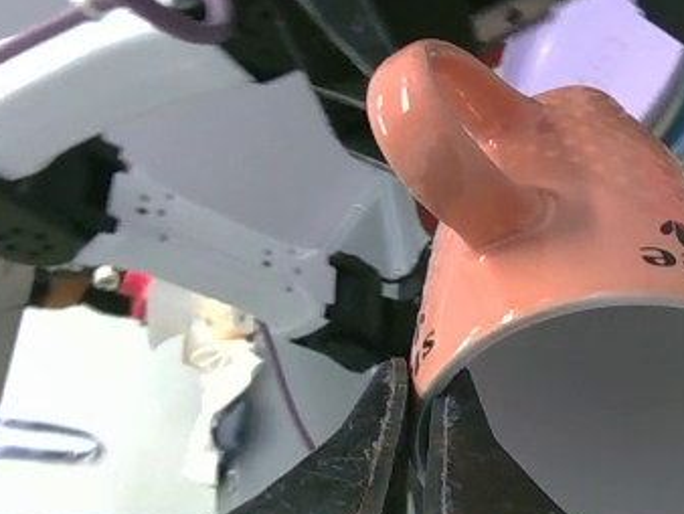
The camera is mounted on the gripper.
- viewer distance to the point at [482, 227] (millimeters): 128
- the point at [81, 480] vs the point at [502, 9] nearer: point at [502, 9]
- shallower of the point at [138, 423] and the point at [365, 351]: point at [365, 351]
